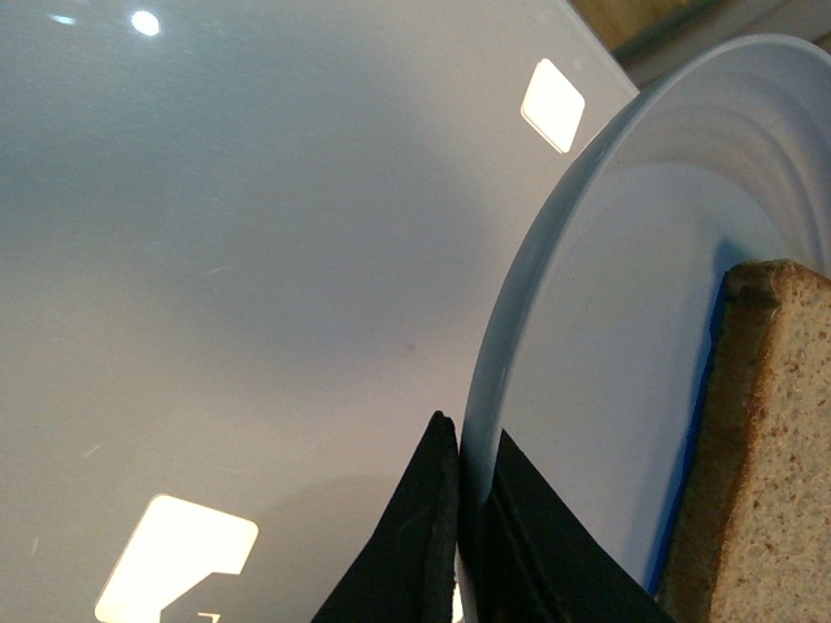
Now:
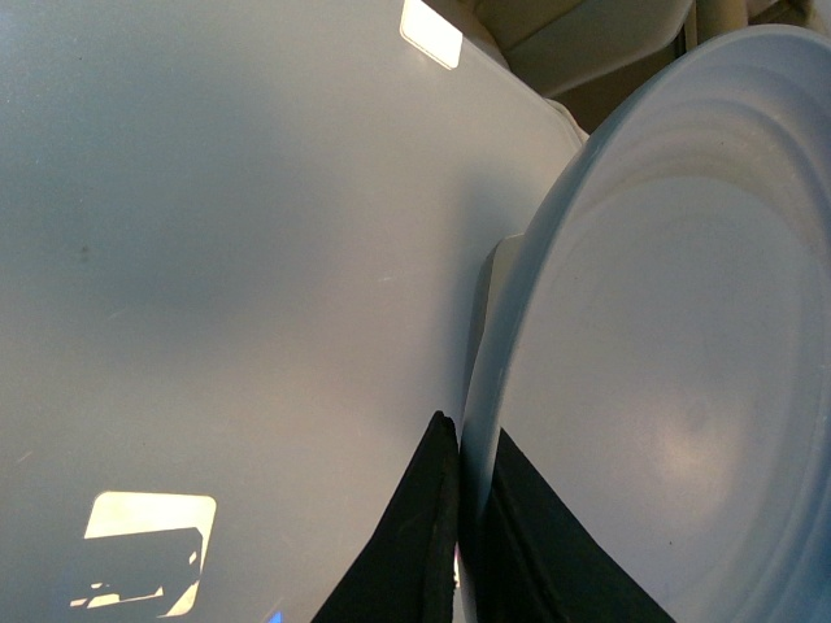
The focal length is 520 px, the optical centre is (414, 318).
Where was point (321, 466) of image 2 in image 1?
hidden
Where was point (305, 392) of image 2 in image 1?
hidden
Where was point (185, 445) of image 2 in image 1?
hidden
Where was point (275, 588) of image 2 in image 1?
out of view
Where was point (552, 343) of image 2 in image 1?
moved
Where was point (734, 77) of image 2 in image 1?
moved
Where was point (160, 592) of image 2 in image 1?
out of view
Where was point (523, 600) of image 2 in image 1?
on the gripper
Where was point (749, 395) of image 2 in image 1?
out of view
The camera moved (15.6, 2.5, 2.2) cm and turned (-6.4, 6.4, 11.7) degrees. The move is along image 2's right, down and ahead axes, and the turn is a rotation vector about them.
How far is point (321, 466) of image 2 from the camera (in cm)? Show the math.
Match in image 1: hidden, so can't triangulate
Depth ≈ 41.3 cm
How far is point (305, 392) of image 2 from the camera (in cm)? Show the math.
Match in image 1: hidden, so can't triangulate
Depth ≈ 41.2 cm
